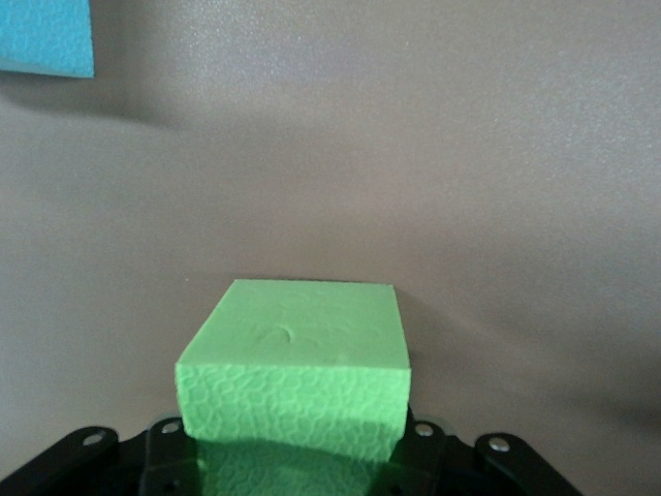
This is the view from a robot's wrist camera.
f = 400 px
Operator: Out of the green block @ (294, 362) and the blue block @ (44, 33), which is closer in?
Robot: green block
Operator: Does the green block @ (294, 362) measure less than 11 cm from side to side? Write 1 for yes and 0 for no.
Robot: 1
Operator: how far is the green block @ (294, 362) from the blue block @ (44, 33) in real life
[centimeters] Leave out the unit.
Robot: 12.9
